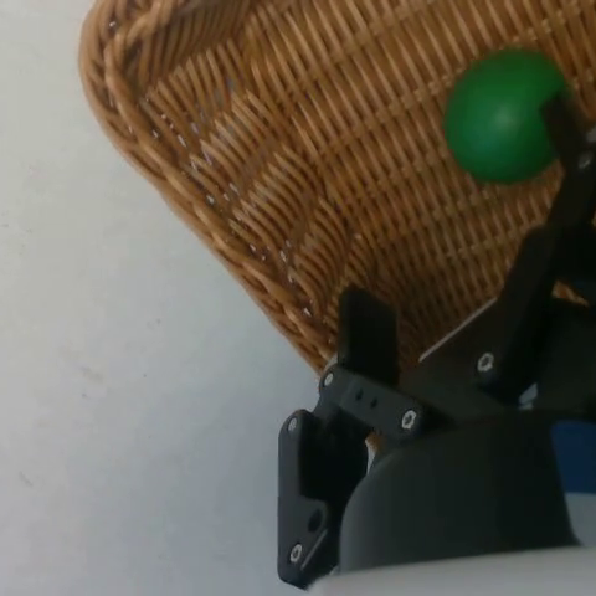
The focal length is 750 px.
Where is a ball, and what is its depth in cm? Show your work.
Position in the image: (496, 133)
Opposite edges: (491, 182), (515, 49)
Apparent size = sqrt((515 - 491)^2 + (182 - 49)^2) = 135 px
Actual size: about 4.3 cm
Depth = focal length * actual size / apparent size = 750 * 4.3 / 135 = 23.9 cm
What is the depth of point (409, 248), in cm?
32.4
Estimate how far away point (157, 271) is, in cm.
34.3
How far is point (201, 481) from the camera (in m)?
0.441
